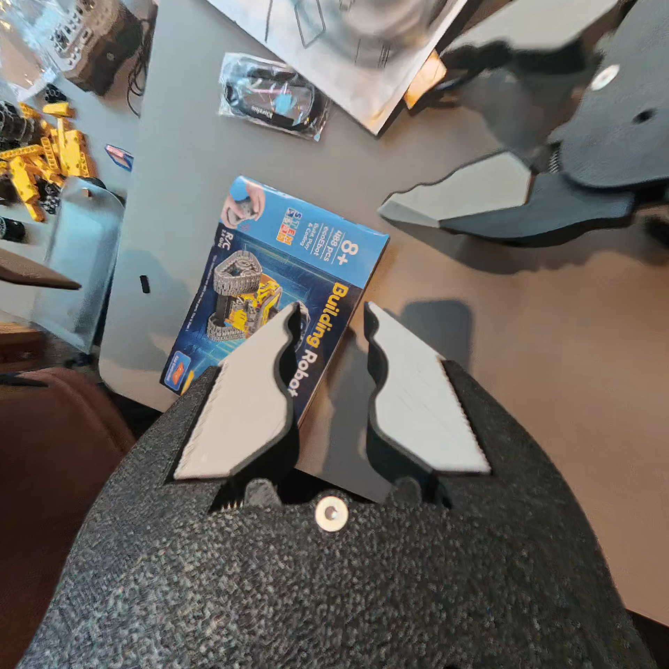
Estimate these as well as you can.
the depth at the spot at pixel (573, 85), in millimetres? 170 mm
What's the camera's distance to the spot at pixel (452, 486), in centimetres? 6.0 cm
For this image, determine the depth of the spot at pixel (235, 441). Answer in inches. 2.7 in
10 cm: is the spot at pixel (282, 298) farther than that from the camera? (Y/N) Y
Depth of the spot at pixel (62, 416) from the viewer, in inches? 9.0 in
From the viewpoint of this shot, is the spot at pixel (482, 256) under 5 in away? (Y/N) N
